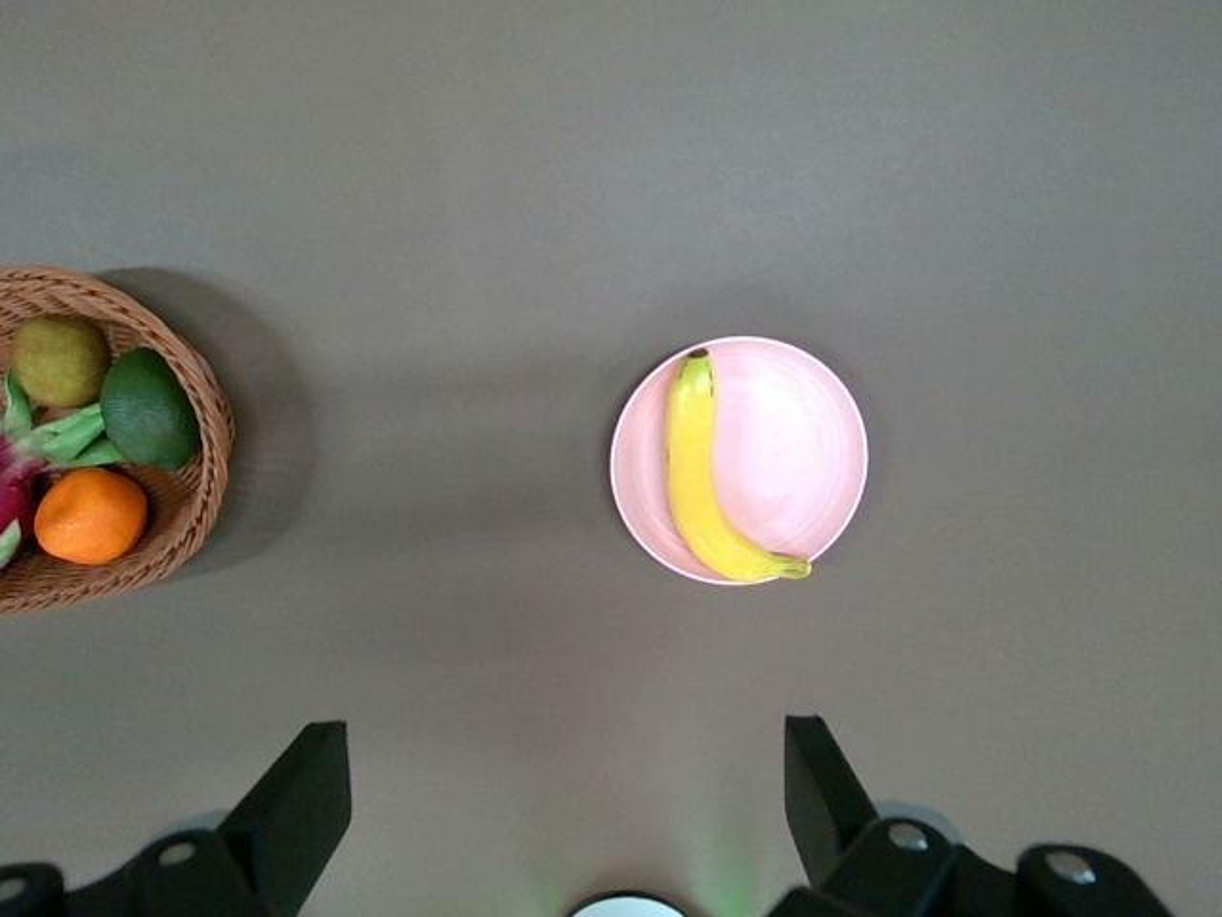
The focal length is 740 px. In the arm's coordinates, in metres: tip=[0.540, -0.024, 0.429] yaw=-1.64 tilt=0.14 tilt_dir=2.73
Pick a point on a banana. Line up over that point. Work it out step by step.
Banana: pixel (715, 539)
Going straight down, the gripper lands at: (620, 404)
Offset right in the picture ≈ 0.073 m
Offset up in the picture ≈ -0.100 m
Picture right, in the arm's axes = (cos(yaw), sin(yaw)) = (cos(-1.64), sin(-1.64)) = (-0.069, -0.998)
Picture up, in the arm's axes = (-sin(yaw), cos(yaw)) = (0.998, -0.069)
Move = offset right * picture right + offset up * picture up = 0.073 * (-0.069, -0.998) + (-0.100) * (0.998, -0.069) = (-0.105, -0.066) m
New position = tip + move = (0.540, -0.024) + (-0.105, -0.066) = (0.435, -0.090) m
Distance to move = sqrt((-0.105)^2 + (-0.066)^2) = 0.124 m
Lined up before moving (within 0.02 m)? 0.124 >= 0.02, so no
